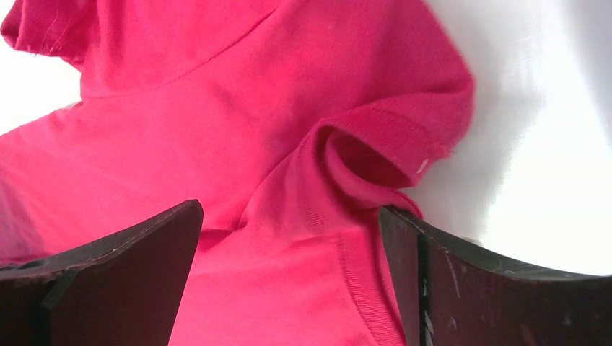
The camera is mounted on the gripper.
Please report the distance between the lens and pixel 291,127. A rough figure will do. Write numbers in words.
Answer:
one hundred sixty-one millimetres
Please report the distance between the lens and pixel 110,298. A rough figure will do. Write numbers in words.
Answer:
eighty millimetres
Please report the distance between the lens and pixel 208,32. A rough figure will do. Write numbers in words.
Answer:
one hundred sixty-five millimetres
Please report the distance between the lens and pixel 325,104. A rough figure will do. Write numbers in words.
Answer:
one hundred fifty millimetres
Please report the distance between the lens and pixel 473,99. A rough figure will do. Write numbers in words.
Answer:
one hundred twenty-four millimetres
